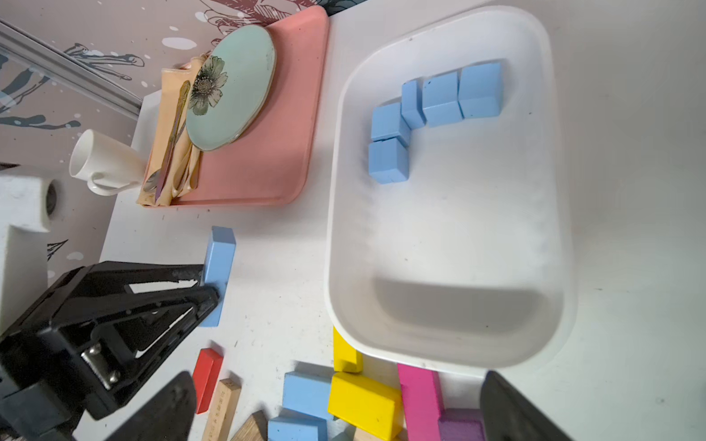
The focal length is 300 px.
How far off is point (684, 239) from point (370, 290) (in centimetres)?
21.7

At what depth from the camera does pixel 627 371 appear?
20.1 cm

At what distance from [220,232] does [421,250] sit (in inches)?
6.72

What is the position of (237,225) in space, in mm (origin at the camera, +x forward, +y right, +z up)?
(406, -158, -6)

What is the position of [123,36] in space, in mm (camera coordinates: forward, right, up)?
(521, -418, 312)

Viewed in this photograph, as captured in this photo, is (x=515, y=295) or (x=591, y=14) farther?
(x=591, y=14)

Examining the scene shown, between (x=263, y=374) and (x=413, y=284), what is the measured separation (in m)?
0.194

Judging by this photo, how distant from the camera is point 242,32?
465mm

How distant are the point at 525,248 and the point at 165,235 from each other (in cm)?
51.0

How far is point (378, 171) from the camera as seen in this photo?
28.3cm

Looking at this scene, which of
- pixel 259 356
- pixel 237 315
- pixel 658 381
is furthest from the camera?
pixel 237 315

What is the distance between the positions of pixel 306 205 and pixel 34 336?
24.7 centimetres

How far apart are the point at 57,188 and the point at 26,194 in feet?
0.077

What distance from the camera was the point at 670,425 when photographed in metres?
0.188

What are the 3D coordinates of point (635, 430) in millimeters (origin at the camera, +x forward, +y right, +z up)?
(194, 171, -119)

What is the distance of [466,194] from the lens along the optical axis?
0.883 ft

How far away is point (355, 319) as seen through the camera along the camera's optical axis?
24.9 centimetres

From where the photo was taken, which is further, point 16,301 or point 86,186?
point 86,186

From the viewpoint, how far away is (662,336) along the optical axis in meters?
0.197

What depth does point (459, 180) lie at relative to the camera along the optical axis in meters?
0.275

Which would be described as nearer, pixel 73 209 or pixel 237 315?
pixel 237 315

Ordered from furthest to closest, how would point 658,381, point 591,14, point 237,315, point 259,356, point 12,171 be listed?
point 237,315
point 259,356
point 591,14
point 658,381
point 12,171

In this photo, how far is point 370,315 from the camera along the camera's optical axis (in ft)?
0.891
